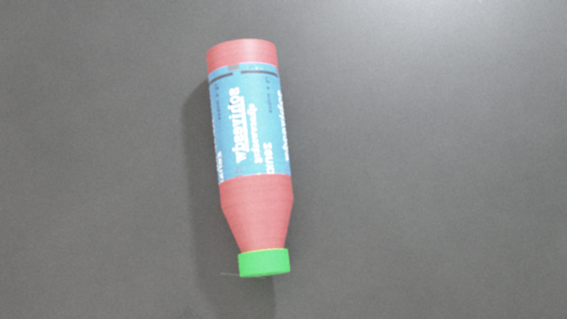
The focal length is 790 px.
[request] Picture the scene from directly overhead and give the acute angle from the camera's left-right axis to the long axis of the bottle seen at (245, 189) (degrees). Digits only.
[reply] 83
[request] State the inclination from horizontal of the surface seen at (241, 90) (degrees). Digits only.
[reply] 4
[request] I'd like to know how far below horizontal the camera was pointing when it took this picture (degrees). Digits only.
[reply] 78
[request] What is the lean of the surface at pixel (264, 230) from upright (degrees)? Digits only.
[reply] 69
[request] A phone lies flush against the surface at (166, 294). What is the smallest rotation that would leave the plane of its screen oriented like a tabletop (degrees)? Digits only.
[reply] 0
